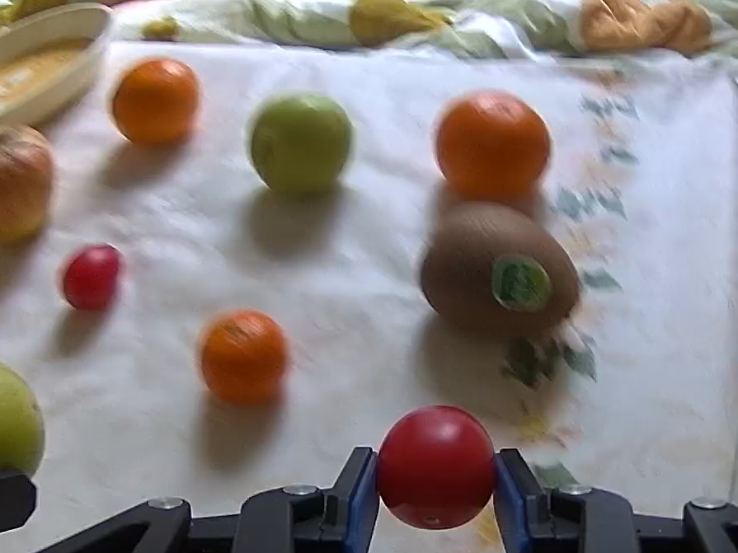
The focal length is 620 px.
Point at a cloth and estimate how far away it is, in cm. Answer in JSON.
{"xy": [627, 403], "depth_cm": 21.9}
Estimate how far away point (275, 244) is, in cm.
27.9
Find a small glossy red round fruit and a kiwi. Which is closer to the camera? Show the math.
Small glossy red round fruit: at (434, 459), depth ~ 12.8 cm
Kiwi: at (495, 273), depth ~ 21.9 cm
Compare the depths: 12.8 < 21.9
Closer: small glossy red round fruit
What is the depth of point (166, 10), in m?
0.784
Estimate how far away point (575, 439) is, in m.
0.214
